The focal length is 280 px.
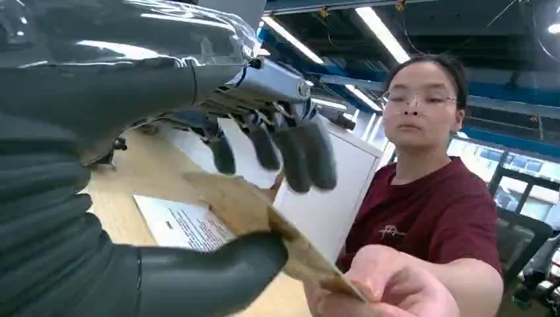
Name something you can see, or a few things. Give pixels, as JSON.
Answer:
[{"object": "thin tan card", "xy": [264, 224]}]

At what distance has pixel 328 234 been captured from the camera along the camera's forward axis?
1.615ft

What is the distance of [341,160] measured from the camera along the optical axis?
46.0 centimetres

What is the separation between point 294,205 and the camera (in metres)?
0.449

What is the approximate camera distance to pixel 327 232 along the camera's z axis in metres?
0.490
